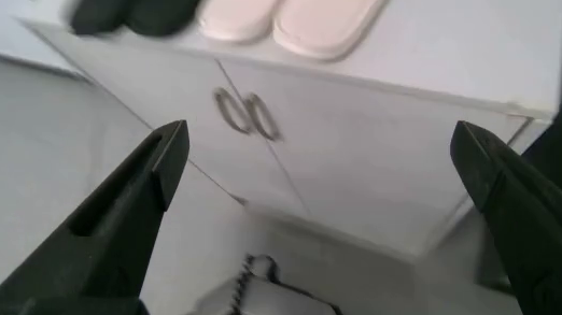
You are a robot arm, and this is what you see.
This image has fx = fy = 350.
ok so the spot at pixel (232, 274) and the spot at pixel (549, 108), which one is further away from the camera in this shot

spot at pixel (232, 274)

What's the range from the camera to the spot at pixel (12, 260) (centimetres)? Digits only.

139.0

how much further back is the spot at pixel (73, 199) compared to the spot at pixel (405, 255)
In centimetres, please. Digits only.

33.1

